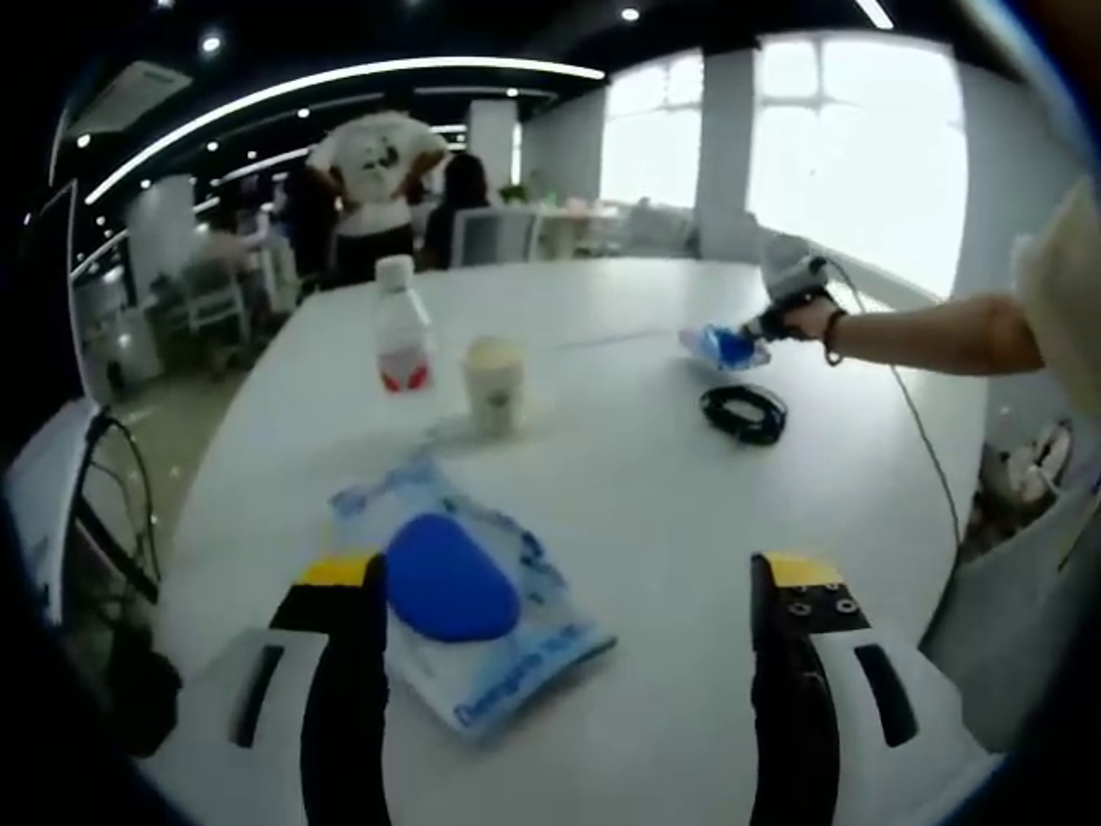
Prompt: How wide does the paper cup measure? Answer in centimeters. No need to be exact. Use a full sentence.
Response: To fit around the paper cup, the fingers should spread 5 centimeters.

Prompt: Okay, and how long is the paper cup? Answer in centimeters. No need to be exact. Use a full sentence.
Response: A ruler laid along the paper cup would read about 8 centimeters.

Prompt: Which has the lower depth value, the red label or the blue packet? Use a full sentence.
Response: Of the two, the red label and the blue packet, the one nearest the camera is the blue packet.

